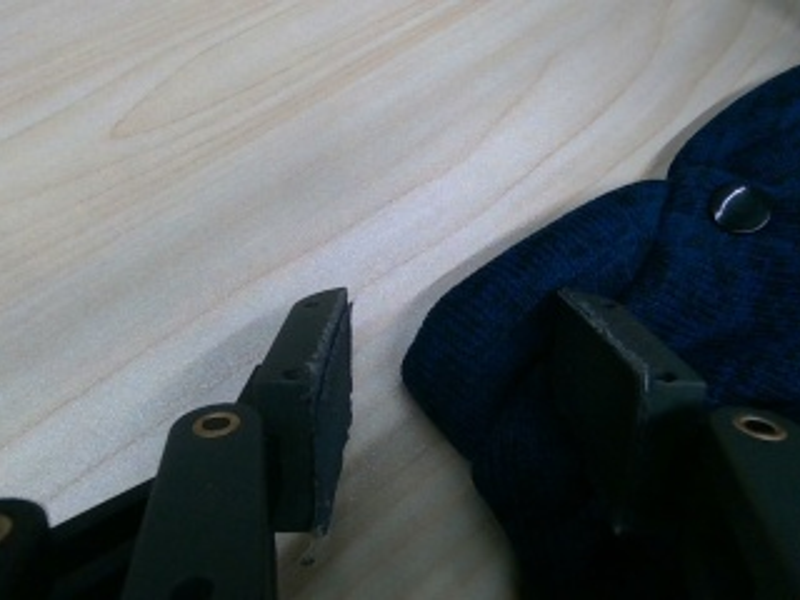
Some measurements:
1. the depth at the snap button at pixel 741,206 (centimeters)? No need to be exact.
10 centimeters
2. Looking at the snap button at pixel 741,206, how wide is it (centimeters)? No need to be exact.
1 centimeter
